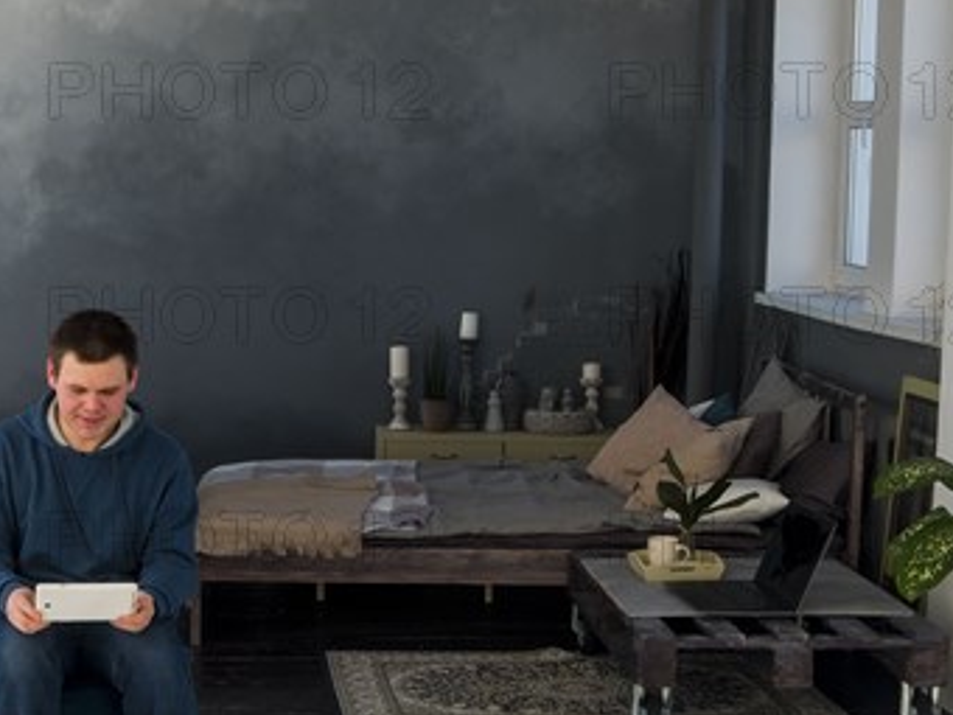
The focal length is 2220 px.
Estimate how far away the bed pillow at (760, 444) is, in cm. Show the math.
Edge pixels: (774, 410), (749, 478)
True span ≈ 25.5 cm
Span in pixels = √((774 − 749)² + (478 − 410)²) = 72 px
Depth = focal length × true span / span in pixels = 2220 × 25.5 / 72 = 786.2 cm
